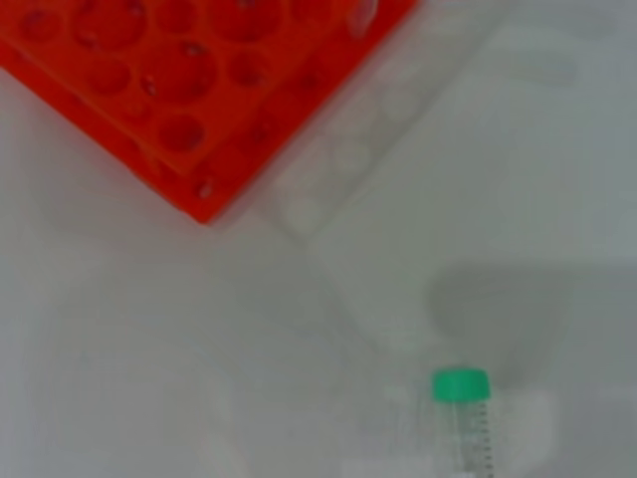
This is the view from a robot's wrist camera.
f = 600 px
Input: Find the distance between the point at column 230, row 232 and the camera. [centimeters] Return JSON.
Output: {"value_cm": 26.0}
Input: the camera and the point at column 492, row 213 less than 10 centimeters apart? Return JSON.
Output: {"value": false}
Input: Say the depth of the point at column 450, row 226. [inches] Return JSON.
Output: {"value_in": 10.3}
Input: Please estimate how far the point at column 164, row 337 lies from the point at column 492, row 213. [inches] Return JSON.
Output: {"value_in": 5.8}
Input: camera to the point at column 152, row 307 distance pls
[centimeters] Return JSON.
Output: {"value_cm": 25.0}
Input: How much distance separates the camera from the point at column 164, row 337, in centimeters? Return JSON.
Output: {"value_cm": 24.6}
